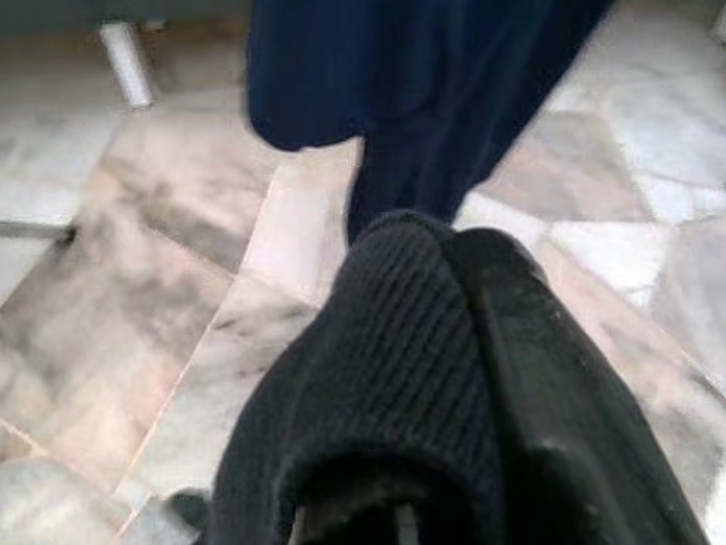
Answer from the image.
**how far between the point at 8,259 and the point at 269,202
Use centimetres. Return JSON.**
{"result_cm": 40.6}

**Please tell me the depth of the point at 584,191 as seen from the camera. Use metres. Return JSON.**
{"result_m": 0.959}

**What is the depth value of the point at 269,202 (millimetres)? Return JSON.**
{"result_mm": 966}

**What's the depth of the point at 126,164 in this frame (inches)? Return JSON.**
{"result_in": 40.2}

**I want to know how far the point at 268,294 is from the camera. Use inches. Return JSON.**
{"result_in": 34.1}

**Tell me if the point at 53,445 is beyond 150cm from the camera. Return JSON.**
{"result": false}

